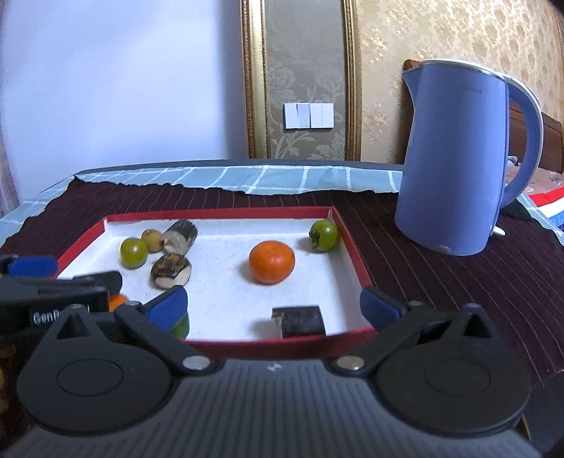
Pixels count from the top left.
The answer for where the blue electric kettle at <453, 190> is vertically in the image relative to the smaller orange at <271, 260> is up.
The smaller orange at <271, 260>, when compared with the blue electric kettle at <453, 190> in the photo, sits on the left.
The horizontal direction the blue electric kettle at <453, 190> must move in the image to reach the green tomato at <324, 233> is left.
